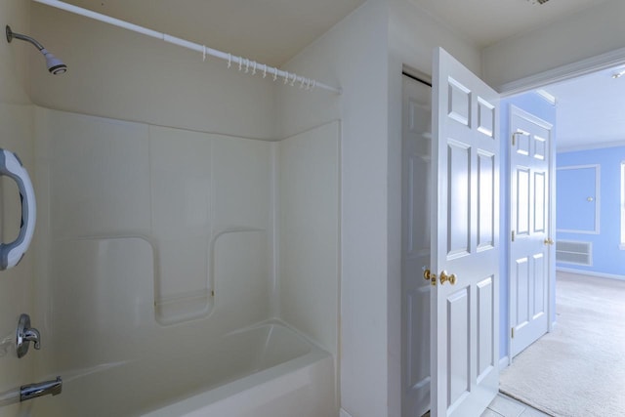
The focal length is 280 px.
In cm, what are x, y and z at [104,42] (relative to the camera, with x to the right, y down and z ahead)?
(-127, -101, 169)

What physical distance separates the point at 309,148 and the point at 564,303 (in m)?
4.22

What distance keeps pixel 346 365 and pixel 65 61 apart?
244 centimetres

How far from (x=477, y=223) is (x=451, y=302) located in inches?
20.7

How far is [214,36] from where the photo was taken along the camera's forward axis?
188cm

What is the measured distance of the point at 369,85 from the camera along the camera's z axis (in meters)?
1.54

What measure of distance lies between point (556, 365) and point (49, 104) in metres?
4.03

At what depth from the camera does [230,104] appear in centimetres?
219

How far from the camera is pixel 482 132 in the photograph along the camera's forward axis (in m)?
1.71

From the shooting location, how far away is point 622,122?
146 inches

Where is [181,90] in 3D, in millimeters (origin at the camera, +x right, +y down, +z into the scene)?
(-934, -841, 1969)

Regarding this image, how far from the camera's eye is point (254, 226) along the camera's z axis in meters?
2.29

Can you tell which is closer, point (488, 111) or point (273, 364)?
point (488, 111)

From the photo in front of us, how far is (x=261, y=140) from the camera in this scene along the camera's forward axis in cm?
234

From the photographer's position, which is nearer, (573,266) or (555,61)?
(555,61)

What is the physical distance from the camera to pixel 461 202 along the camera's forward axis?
1.50 meters

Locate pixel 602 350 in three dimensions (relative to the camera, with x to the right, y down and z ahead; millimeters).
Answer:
(2636, 1289, 2520)

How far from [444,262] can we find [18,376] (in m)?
1.90

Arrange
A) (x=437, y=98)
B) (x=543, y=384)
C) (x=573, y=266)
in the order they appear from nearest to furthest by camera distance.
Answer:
(x=437, y=98) → (x=543, y=384) → (x=573, y=266)

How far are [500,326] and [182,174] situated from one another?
2739mm

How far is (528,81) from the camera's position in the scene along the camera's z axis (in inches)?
70.1

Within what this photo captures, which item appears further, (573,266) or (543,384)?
(573,266)

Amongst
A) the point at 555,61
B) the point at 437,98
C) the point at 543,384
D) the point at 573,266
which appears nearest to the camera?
the point at 437,98
